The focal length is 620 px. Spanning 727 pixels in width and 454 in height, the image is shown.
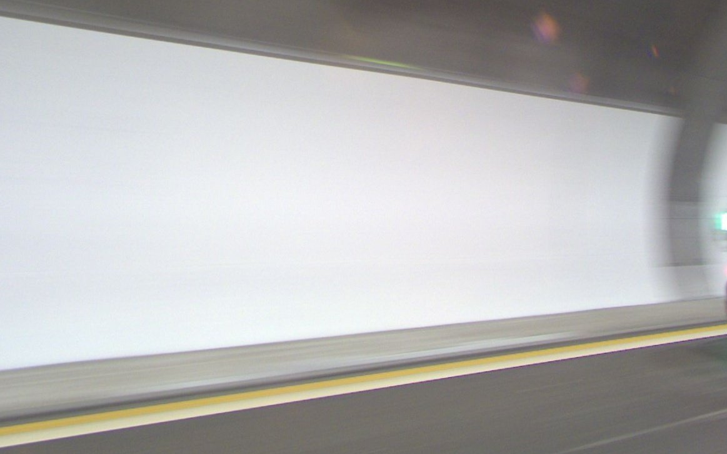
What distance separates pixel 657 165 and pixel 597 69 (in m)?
2.50

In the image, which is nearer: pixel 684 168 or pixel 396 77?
pixel 396 77

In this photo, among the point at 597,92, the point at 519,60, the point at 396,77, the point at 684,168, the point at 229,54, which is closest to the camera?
the point at 229,54

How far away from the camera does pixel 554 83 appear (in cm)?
875

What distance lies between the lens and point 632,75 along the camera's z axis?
31.1 ft

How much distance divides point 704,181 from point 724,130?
36.9 inches

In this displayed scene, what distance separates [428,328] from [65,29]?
16.6ft

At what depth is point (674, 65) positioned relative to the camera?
9789mm

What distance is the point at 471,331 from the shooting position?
24.0ft

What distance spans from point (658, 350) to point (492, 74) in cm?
381

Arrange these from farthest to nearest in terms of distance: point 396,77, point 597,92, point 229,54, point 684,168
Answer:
point 684,168 > point 597,92 > point 396,77 > point 229,54

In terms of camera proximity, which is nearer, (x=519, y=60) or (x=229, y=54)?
(x=229, y=54)

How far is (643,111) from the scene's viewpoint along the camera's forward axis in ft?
32.7

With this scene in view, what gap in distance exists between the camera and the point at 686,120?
10.6 meters

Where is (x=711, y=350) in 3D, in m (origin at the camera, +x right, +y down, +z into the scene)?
(3.23, 1.10, 5.85)

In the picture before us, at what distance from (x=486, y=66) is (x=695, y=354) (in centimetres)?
406

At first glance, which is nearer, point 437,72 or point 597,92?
point 437,72

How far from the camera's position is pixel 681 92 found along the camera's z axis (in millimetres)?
10269

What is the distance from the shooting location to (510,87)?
27.6 feet

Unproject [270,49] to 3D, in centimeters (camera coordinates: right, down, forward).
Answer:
(-100, -185, 657)

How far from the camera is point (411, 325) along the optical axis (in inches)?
302

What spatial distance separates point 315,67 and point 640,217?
6.52 metres

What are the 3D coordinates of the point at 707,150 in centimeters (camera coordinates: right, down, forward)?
(617, -133, 1123)
